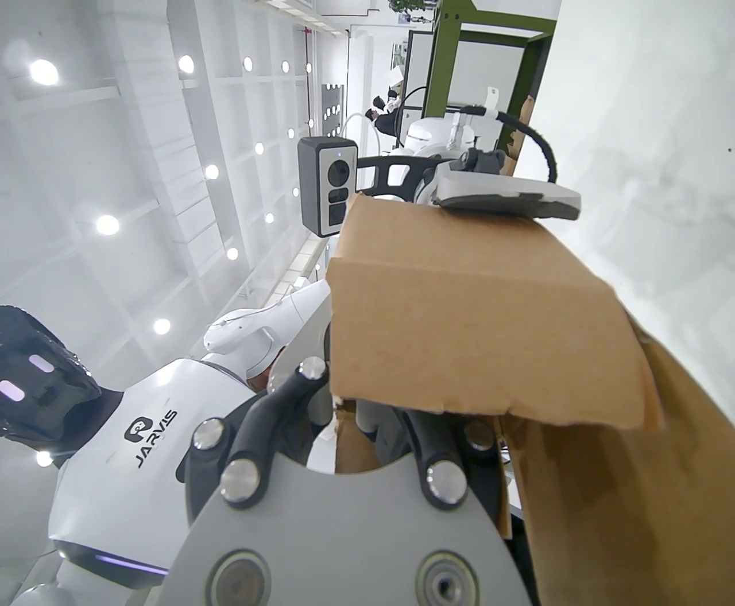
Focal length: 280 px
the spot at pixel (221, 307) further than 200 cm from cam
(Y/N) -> Y
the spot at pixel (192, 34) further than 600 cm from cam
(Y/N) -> N
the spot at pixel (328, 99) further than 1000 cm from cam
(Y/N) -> N
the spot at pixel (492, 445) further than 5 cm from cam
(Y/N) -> Y
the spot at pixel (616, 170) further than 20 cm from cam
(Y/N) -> Y
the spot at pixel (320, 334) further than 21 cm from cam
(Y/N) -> N
